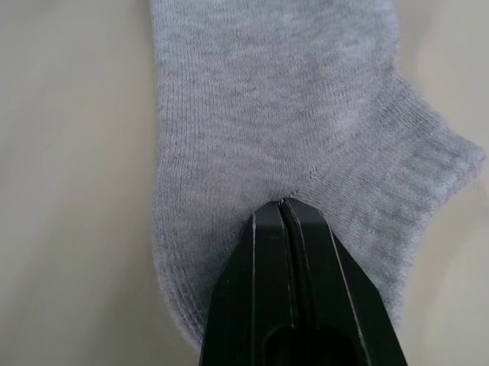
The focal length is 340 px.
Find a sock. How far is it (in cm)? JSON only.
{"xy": [285, 100], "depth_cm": 10.4}
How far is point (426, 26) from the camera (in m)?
0.116
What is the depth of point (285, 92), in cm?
10.5
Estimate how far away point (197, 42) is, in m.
0.108
